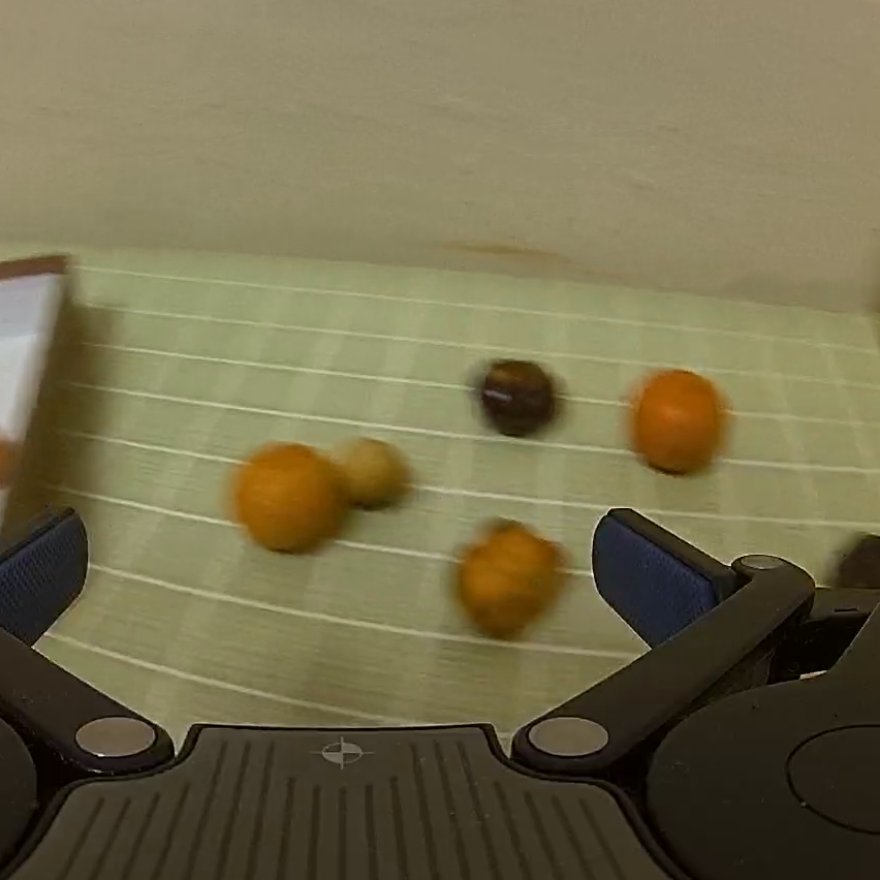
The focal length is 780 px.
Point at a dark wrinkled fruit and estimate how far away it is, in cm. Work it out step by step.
Position in the image: (517, 396)
Endpoints: (478, 398), (558, 398)
Size in the image = 558 − 478 = 80 px
Real size ≈ 3.4 cm
Distance from the camera = focal length × real size ÷ size in the image = 780 × 3.4 ÷ 80 = 33.1 cm
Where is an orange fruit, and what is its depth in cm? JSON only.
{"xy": [679, 414], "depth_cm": 28.5}
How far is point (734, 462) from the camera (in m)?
0.302
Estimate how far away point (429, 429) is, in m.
0.334
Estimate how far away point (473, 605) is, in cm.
23.0
